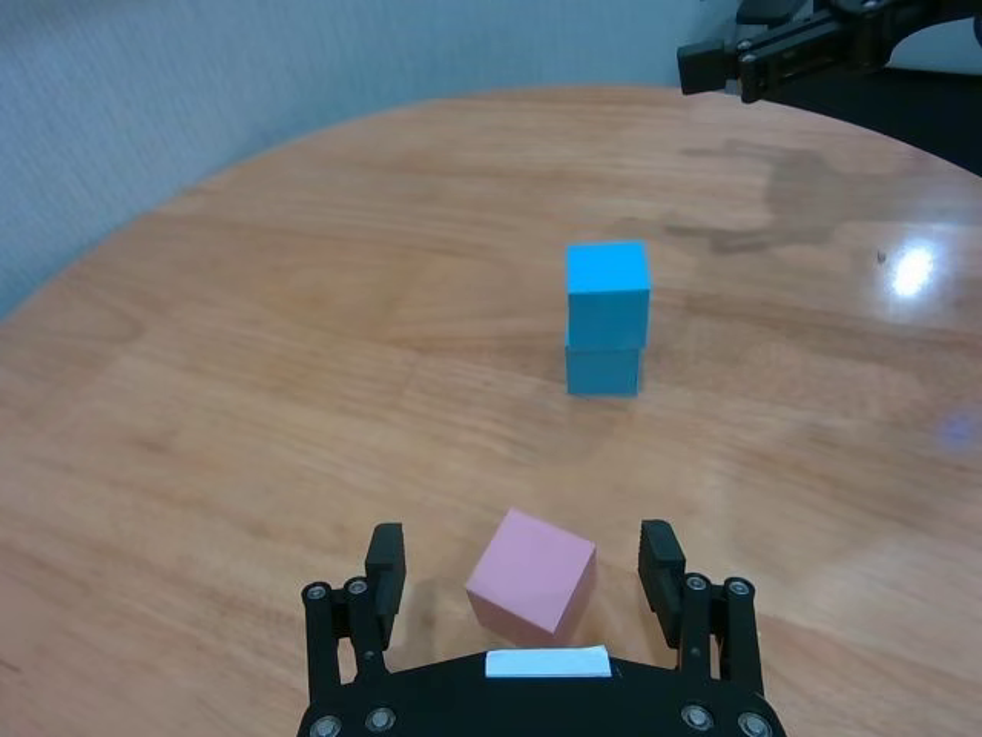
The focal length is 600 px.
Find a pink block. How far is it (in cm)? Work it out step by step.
Location: (531, 575)
Edges: (506, 637), (556, 527)
Apparent size = √((556 − 506)² + (637 − 527)²) = 121 px
True size ≈ 3.9 cm
Distance = focal length × true size / apparent size = 600 × 3.9 / 121 = 19.3 cm
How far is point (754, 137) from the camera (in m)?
0.389
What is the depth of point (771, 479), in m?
0.224
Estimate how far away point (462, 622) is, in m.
0.203
